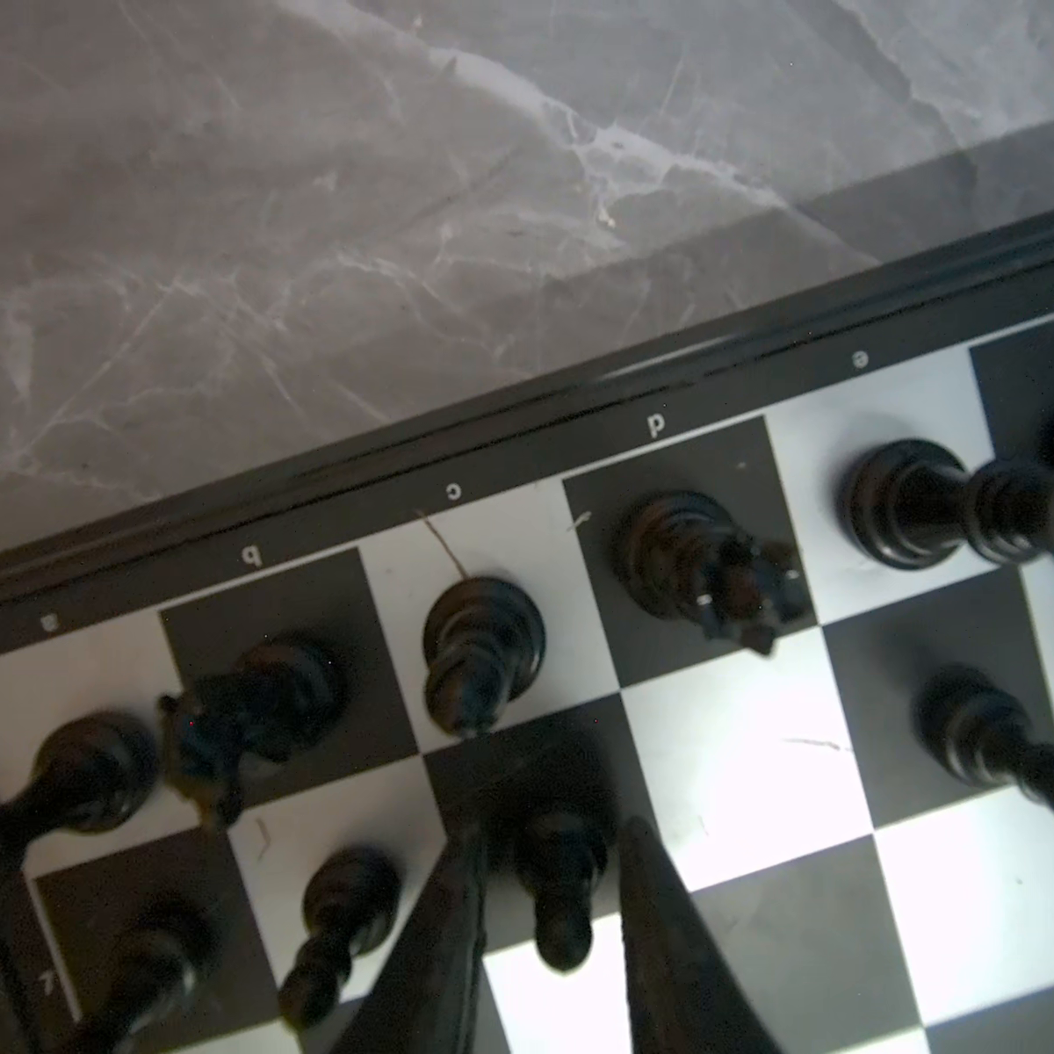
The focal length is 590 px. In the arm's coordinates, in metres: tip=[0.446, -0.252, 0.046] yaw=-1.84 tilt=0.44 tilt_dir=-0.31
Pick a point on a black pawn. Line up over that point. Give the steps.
Black pawn: at (556, 880)
Where the gripper would land: (548, 858)
Offset right in the picture ≈ 0.001 m
Offset up in the picture ≈ -0.001 m
Picture right, in the arm's axes = (cos(yaw), sin(yaw)) = (cos(-1.84), sin(-1.84)) = (-0.266, -0.964)
Picture up, in the arm's axes = (-sin(yaw), cos(yaw)) = (0.964, -0.266)
Move = offset right * picture right + offset up * picture up = 0.001 * (-0.266, -0.964) + (-0.001) * (0.964, -0.266) = (-0.001, -0.001) m
Target = tip + move = (0.446, -0.252) + (-0.001, -0.001) = (0.445, -0.253) m
Distance to move = sqrt((-0.001)^2 + (-0.001)^2) = 0.001 m
Lined up before the move (within 0.02 m)? 0.001 < 0.02, so yes
